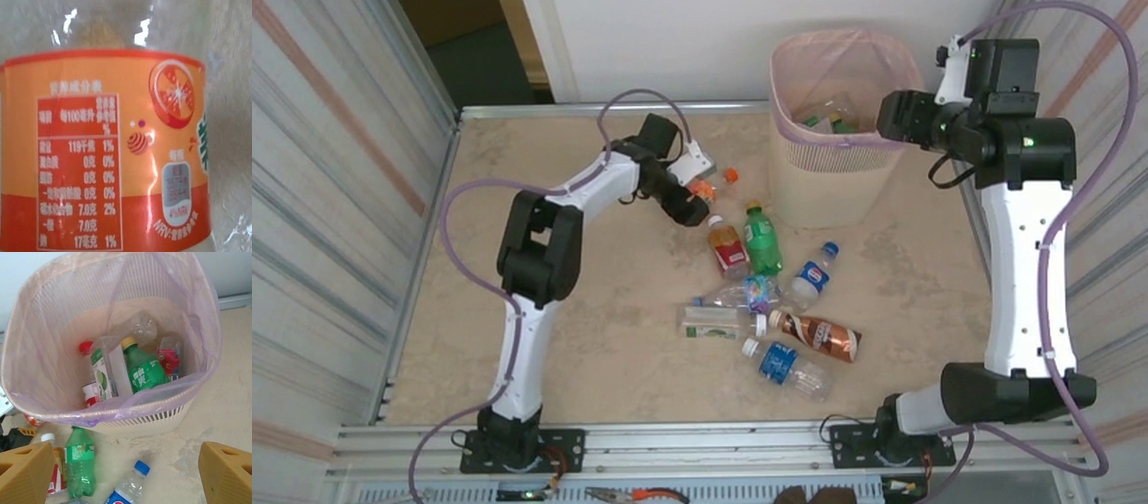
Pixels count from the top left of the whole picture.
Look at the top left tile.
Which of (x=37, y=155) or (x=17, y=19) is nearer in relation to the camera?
(x=37, y=155)

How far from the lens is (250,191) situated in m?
0.126

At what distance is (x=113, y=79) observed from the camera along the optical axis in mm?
63

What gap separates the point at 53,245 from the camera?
63 mm

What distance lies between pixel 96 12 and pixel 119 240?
0.090 meters

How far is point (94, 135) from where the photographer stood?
0.205 feet

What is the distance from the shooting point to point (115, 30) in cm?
12.3

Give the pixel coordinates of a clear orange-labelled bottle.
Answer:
(99, 156)

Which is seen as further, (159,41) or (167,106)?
(159,41)

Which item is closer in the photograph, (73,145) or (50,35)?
(73,145)

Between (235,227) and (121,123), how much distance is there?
85mm

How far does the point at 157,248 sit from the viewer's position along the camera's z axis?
64 mm

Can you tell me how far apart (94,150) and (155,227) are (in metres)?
0.019

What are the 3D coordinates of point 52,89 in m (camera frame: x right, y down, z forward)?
(-0.015, -0.007, 0.063)

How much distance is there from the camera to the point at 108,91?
63 millimetres

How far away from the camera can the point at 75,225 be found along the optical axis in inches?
2.45

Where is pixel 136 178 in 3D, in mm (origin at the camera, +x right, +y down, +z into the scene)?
(2, 10, 63)
